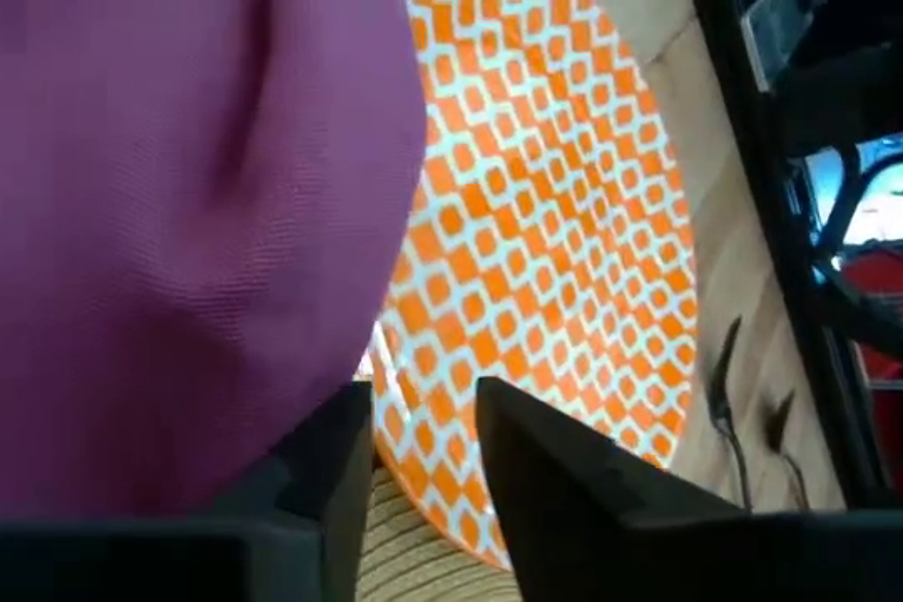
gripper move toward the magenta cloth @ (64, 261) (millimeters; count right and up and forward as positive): (-64, 31, -7)
